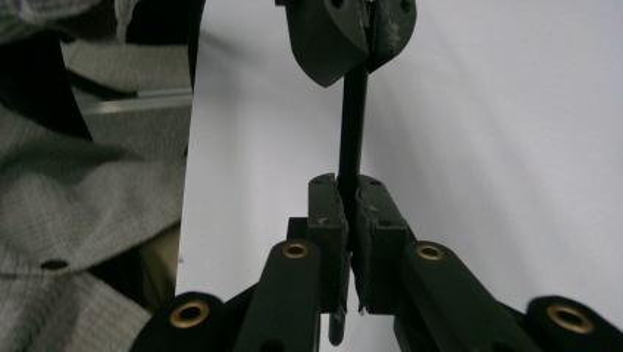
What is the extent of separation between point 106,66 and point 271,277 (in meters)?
1.466

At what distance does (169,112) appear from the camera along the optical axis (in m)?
1.085

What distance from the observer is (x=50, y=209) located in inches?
10.41

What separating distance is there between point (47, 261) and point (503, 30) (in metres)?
0.434

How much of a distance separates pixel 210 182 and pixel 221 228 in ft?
0.111

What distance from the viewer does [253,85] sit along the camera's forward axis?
25.7cm

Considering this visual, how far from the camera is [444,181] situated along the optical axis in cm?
20.3

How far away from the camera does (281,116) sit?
0.238 m

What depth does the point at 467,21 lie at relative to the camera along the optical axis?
0.310m

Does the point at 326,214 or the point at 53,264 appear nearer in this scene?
the point at 326,214

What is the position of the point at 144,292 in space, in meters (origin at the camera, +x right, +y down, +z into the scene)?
(-0.135, 0.095, 0.257)

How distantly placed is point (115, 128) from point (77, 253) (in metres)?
0.943

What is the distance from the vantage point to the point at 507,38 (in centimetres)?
29.2

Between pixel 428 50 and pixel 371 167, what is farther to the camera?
pixel 428 50

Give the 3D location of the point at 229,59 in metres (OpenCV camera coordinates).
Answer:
(-0.070, -0.101, 0.277)

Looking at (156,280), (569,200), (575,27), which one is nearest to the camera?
(569,200)

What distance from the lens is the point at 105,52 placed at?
4.191ft
